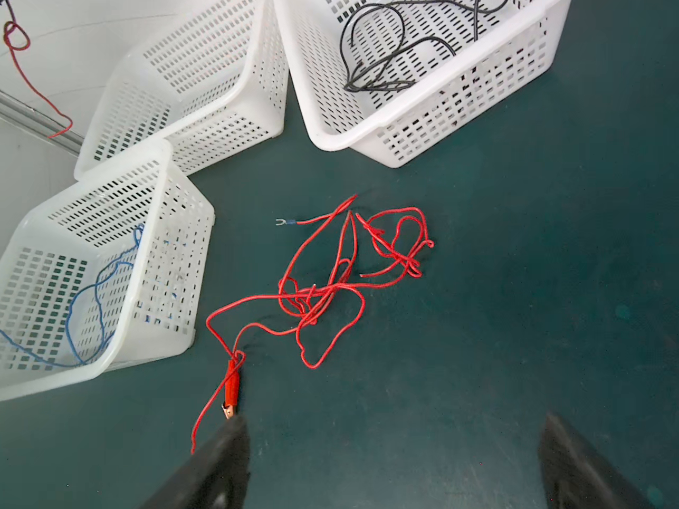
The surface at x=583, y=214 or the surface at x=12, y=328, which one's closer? surface at x=583, y=214
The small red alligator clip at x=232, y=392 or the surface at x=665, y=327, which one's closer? surface at x=665, y=327
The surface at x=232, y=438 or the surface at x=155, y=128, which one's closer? surface at x=232, y=438
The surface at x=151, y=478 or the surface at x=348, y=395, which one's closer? surface at x=348, y=395
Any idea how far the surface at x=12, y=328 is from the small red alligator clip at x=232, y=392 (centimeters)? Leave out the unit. 39.2
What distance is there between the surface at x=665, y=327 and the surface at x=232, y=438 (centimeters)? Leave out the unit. 26.9
